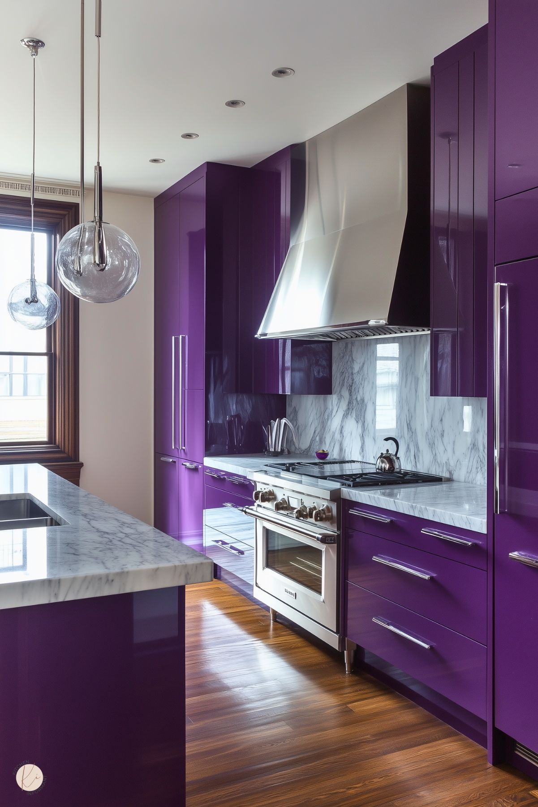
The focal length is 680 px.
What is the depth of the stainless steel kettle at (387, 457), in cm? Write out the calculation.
Edge pixels: (388, 436), (388, 472)
Real size ≈ 18.5 cm
Size in pixels = 472 - 436 = 36 px
Distance from the camera = focal length · real size / size in pixels = 680 · 18.5 / 36 = 349.4 cm
